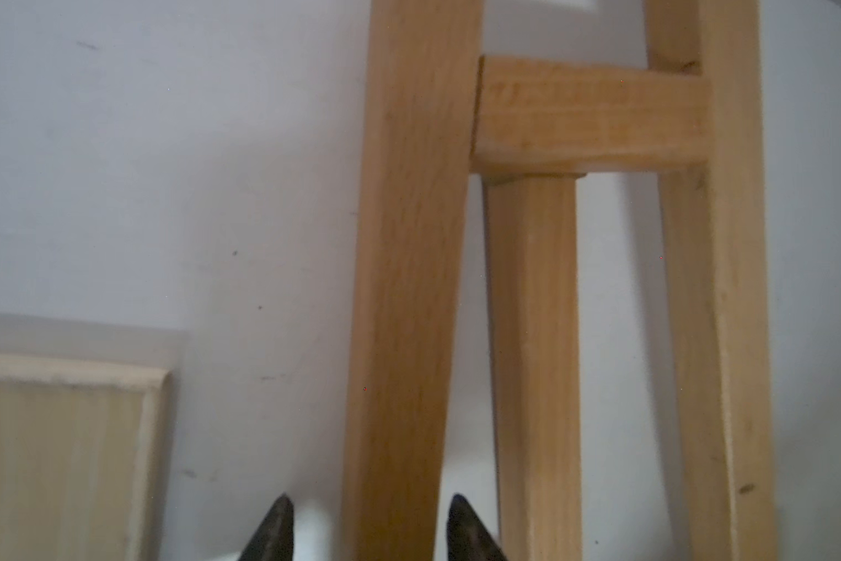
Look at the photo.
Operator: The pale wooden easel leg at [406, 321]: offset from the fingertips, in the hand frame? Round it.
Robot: 1 cm to the right, 5 cm up, 0 cm back.
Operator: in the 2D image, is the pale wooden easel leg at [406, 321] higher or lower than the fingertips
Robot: Higher.
